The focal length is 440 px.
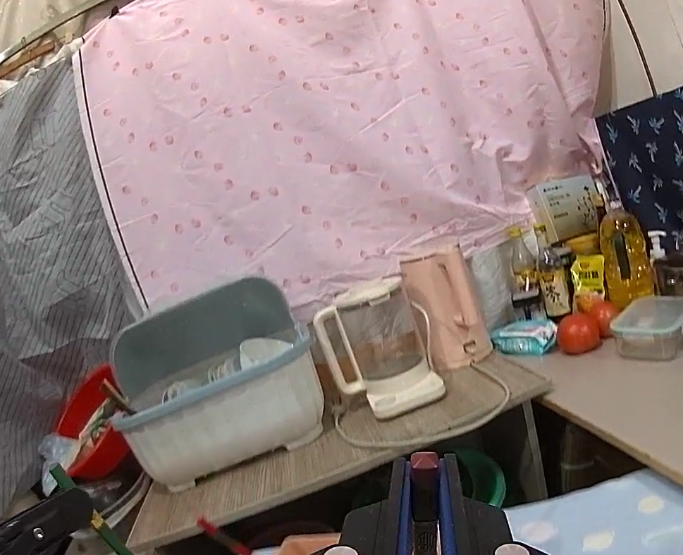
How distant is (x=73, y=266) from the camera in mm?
899

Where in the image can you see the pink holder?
(309, 549)

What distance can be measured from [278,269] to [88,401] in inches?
23.33

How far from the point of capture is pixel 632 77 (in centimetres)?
95.2

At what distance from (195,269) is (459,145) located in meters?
0.689

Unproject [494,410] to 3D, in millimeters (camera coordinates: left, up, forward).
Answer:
(-241, -209, 641)

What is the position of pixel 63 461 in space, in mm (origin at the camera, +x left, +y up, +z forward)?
(642, -354, 766)

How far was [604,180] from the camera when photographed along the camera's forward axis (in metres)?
1.108

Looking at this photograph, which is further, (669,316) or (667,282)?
(667,282)

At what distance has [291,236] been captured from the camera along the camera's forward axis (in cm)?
97.6

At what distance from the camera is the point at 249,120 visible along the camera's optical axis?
93.8 centimetres

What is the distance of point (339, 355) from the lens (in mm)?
821

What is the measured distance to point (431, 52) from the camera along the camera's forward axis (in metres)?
1.020

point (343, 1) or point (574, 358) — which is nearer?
point (574, 358)

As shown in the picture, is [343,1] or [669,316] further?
[343,1]

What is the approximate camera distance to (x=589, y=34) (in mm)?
957

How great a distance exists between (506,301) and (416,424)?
0.513 m

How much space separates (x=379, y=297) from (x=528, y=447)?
40.2 centimetres
